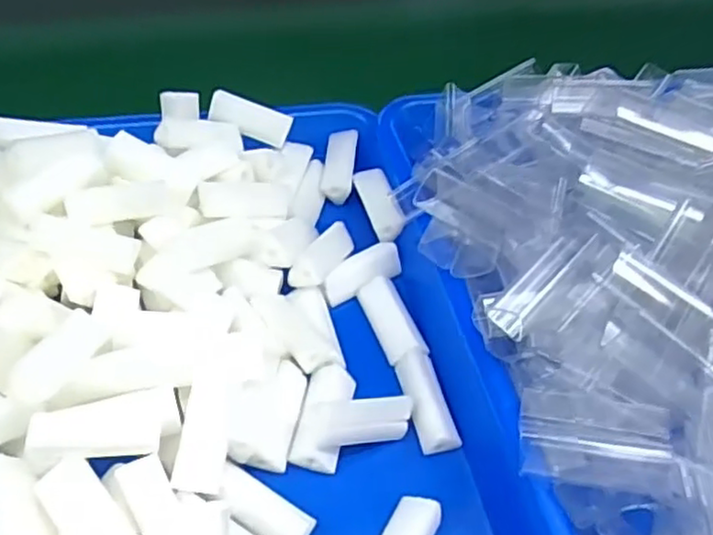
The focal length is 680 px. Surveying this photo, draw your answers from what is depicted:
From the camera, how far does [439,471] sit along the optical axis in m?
0.300

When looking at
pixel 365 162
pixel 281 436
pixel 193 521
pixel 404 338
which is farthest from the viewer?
pixel 365 162

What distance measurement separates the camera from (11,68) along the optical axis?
1375mm

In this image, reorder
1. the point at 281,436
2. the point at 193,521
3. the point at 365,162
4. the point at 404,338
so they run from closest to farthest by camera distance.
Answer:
the point at 193,521, the point at 281,436, the point at 404,338, the point at 365,162

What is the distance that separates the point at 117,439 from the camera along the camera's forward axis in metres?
0.258

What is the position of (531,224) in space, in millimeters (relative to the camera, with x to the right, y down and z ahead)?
(86, -21, 333)

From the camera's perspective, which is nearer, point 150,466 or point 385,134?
point 150,466

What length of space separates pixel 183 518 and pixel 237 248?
0.442ft

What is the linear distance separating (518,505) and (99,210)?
0.227 m

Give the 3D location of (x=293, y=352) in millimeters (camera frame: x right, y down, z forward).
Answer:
(-28, 38, 304)

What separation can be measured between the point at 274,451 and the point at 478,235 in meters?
0.140

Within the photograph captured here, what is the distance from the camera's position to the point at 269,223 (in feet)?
1.139

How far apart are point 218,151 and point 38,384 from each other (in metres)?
0.156

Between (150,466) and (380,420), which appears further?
(380,420)

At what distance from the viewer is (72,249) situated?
309 millimetres

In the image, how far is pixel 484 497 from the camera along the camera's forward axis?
0.955ft

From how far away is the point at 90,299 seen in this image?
0.295 m

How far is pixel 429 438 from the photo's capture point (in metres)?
0.298

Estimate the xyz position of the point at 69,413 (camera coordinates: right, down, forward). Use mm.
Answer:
(-108, 55, 255)

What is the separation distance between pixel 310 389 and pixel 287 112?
0.576 feet

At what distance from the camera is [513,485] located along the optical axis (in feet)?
0.912

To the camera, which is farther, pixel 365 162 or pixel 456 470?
pixel 365 162

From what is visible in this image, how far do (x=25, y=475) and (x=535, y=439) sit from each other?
0.196m
